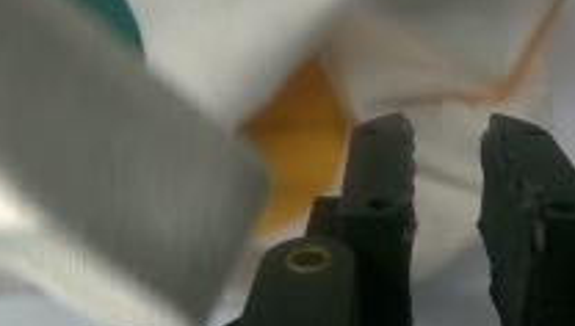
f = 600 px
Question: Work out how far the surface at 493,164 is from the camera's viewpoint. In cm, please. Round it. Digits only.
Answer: 9

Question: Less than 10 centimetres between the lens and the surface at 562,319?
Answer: Yep

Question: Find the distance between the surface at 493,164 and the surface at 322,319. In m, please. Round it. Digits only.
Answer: 0.05

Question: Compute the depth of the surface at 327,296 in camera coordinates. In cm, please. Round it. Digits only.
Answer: 6

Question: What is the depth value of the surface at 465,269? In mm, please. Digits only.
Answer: 194

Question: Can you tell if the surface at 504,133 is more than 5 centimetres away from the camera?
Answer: Yep

